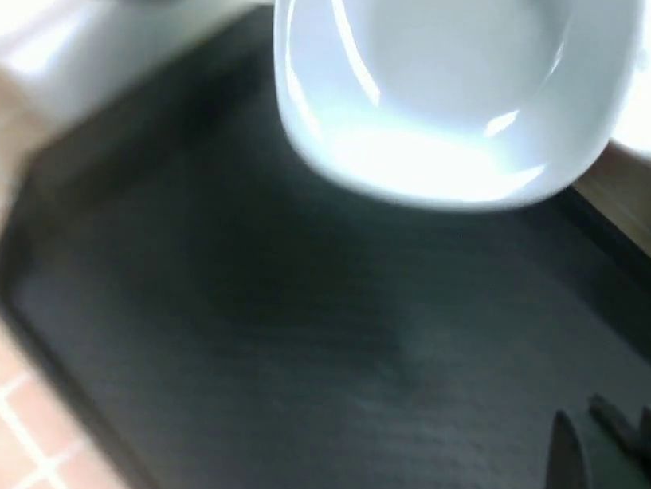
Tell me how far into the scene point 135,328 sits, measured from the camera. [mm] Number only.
402
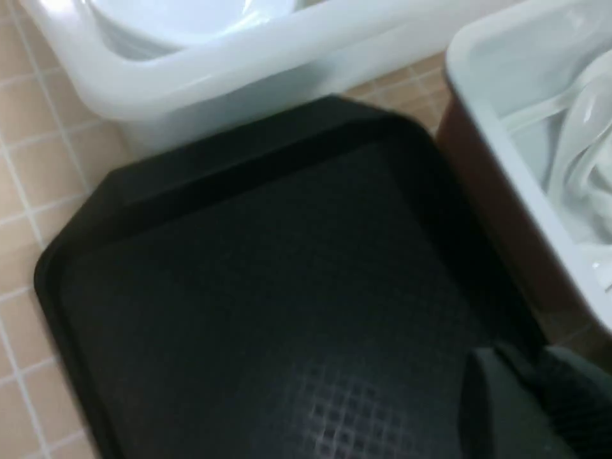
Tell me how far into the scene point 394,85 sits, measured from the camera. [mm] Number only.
472
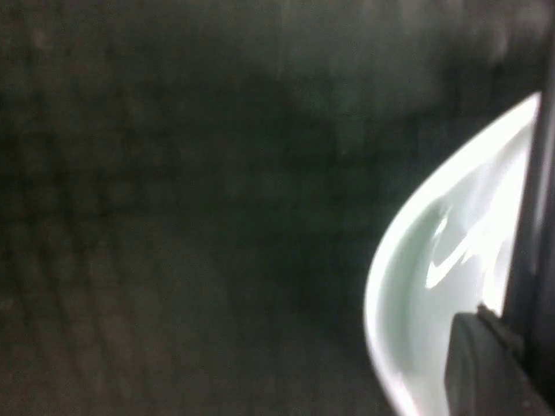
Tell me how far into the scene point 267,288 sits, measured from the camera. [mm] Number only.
146
